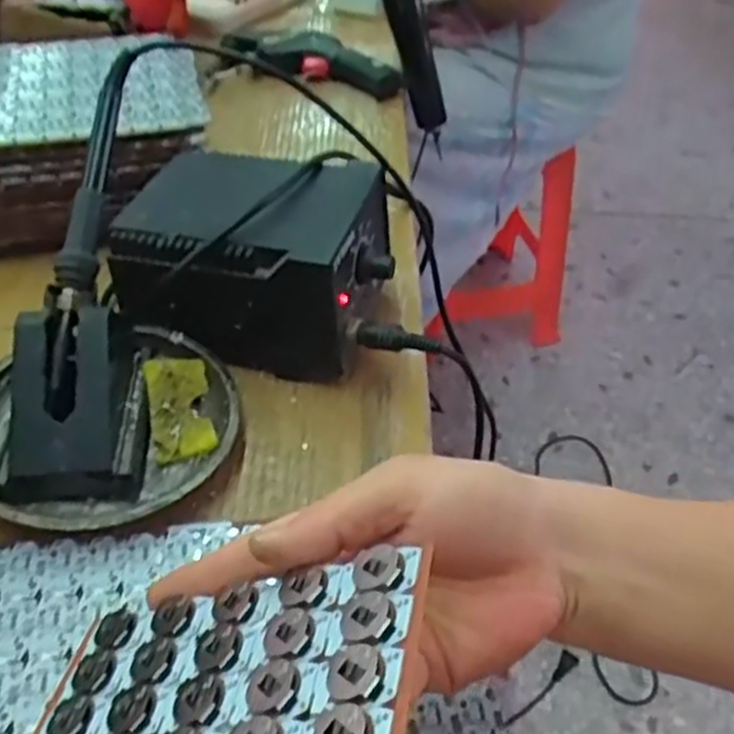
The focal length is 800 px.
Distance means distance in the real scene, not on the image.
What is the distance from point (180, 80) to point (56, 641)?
389mm

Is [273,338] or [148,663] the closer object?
[148,663]

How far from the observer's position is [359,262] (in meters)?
0.478

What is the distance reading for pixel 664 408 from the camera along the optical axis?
160.9cm

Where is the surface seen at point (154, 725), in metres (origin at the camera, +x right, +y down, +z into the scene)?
(-0.068, 0.115, 0.260)

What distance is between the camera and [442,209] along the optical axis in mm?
1387

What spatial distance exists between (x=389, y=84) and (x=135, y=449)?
48.5 cm

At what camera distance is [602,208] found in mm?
2080

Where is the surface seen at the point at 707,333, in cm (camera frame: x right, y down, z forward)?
(77.5, -7.5, 179.9)

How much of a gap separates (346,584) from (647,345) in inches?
64.84

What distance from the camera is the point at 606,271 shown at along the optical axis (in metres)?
1.924

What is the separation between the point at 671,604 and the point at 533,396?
4.272 ft

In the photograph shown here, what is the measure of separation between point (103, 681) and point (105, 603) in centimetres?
8.0

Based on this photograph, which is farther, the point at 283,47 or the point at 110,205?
the point at 283,47

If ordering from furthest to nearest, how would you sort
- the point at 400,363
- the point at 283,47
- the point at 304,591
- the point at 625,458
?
1. the point at 625,458
2. the point at 283,47
3. the point at 400,363
4. the point at 304,591

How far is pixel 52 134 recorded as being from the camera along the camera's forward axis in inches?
19.92

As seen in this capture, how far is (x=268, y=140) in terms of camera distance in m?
0.715

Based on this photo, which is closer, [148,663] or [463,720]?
[148,663]

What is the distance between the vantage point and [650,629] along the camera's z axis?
0.992 feet

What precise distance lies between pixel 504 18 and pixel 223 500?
0.928 meters

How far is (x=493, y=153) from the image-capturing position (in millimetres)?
1281

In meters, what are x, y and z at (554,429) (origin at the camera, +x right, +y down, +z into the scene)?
(0.366, 0.122, 1.547)

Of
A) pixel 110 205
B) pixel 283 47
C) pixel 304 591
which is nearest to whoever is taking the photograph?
pixel 304 591
